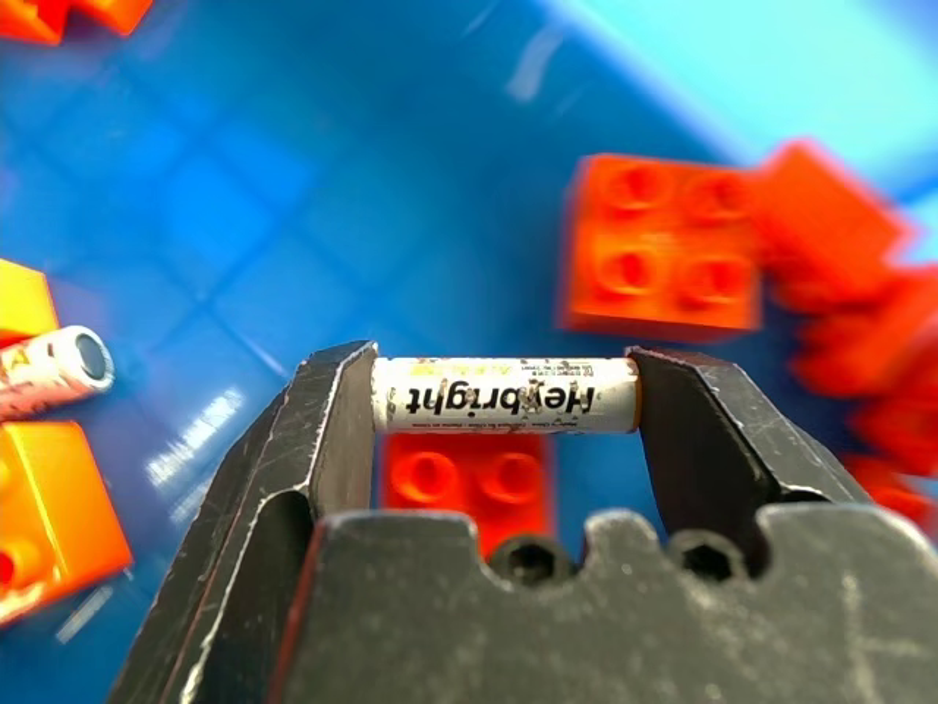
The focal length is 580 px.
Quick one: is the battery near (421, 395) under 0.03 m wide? Yes.
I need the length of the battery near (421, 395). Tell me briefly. The estimated length of the battery near (421, 395) is 0.048 m.
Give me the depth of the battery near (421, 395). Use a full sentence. As far as I can tell, the battery near (421, 395) is 0.104 m from the camera.
